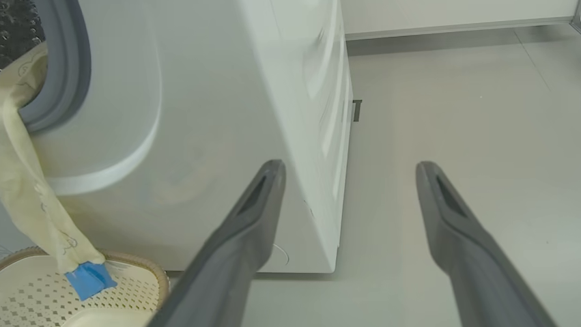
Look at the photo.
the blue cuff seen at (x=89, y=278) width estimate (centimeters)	4
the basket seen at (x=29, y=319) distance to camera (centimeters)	39
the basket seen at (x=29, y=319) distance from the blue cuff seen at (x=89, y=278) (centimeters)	15
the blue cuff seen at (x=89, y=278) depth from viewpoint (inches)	14
